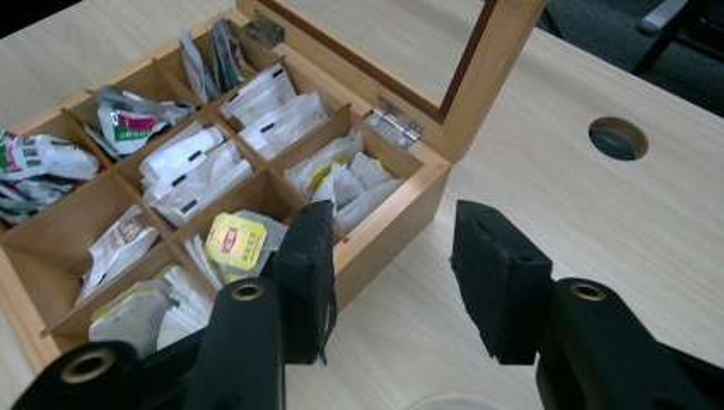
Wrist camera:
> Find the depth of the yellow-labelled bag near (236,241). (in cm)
Close to 21.5 centimeters.
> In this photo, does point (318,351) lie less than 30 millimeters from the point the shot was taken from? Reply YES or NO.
NO
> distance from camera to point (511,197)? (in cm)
It's 29.8 centimeters away.
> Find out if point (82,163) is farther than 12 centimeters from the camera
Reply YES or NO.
YES
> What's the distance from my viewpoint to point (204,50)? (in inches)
Approximately 11.5 inches.
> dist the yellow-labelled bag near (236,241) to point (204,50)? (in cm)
That's roughly 17.2 centimeters.
